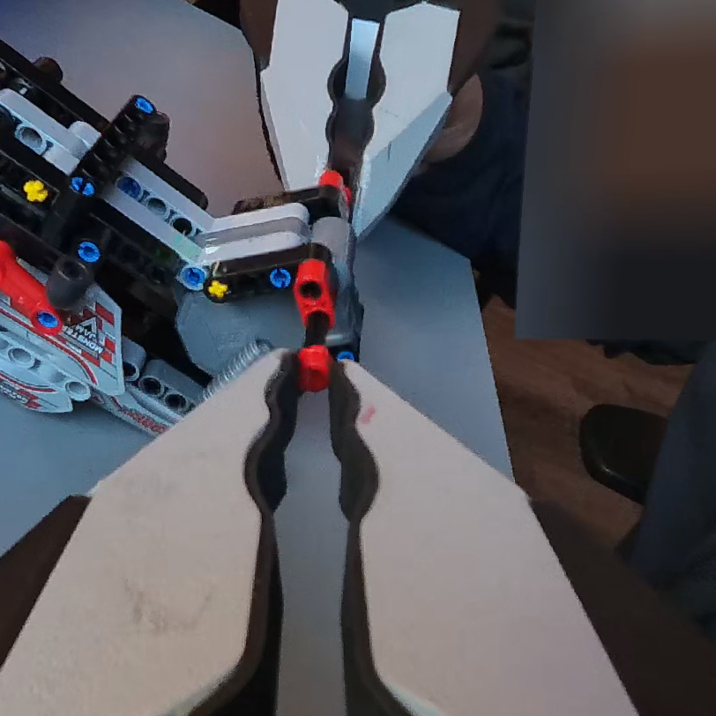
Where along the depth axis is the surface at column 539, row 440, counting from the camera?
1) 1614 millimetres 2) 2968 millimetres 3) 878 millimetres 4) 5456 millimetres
1)
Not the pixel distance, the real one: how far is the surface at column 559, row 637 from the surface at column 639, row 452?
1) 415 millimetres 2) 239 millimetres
1)
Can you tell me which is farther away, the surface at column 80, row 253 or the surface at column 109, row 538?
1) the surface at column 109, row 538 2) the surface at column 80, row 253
2)
